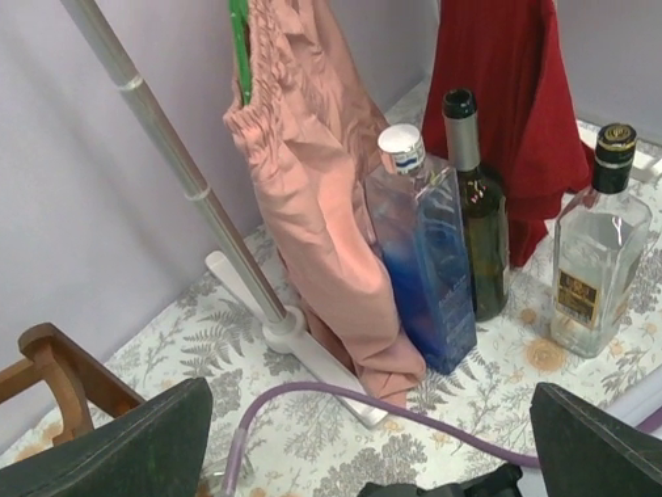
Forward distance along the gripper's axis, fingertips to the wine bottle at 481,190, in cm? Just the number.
36.2
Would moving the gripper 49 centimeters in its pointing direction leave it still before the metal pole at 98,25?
no
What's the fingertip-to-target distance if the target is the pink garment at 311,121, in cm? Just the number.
38.4
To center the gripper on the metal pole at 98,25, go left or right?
left
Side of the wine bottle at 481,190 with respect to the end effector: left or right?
right
